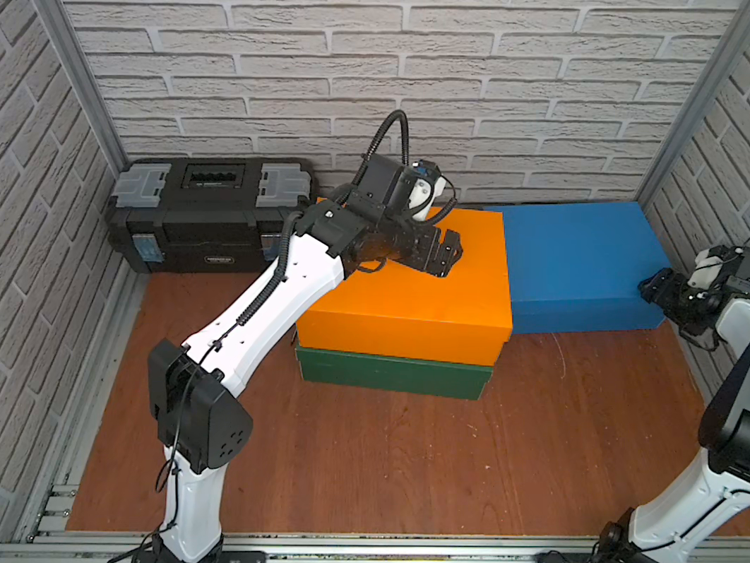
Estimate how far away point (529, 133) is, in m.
1.099
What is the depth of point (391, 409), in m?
0.930
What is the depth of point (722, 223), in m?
0.962
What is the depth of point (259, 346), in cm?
51.0
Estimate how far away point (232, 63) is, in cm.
97.5
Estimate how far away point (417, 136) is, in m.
1.107
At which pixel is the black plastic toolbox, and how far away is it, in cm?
(162, 215), 99.0 cm
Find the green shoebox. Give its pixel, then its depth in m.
(325, 366), 0.896 m
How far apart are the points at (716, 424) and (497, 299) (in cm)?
32.5
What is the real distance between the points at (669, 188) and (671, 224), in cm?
8.4
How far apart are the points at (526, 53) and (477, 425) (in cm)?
69.1
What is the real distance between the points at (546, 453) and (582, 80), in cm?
70.7
